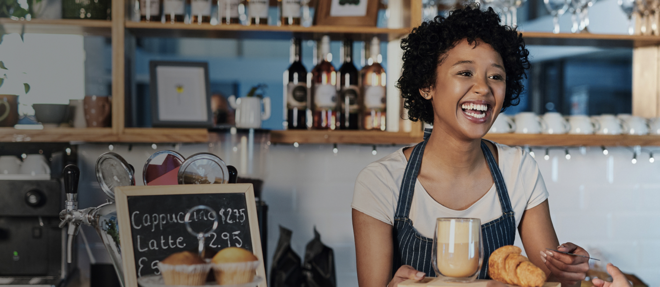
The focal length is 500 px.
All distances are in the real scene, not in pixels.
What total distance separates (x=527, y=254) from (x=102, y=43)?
212cm

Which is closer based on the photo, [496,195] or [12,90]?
[496,195]

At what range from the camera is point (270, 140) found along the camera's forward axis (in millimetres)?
1898

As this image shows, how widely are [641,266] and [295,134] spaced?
173 cm

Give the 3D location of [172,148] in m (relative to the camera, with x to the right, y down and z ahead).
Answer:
(-0.66, 0.02, 2.12)

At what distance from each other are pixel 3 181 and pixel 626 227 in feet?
8.45

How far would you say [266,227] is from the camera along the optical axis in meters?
1.78

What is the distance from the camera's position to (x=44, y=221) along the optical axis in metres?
1.71

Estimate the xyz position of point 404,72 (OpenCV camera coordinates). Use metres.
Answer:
(0.22, -0.21, 1.50)

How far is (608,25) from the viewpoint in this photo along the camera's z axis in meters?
3.47

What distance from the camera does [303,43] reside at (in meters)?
6.07

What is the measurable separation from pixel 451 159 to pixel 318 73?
811mm

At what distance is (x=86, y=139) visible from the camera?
1824mm

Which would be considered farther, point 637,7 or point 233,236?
point 637,7

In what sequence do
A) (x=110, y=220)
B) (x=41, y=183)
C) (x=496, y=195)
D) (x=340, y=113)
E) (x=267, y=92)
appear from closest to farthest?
(x=110, y=220), (x=496, y=195), (x=41, y=183), (x=340, y=113), (x=267, y=92)

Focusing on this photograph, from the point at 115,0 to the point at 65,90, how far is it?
1.95ft

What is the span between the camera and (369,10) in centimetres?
194

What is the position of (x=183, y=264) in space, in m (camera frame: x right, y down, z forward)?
(-0.21, 0.17, 0.72)

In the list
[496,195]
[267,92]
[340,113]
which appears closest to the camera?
[496,195]

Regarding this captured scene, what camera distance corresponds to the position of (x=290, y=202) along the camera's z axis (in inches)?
86.0

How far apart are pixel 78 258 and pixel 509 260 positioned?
1.81 metres

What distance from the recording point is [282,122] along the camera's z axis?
6848mm
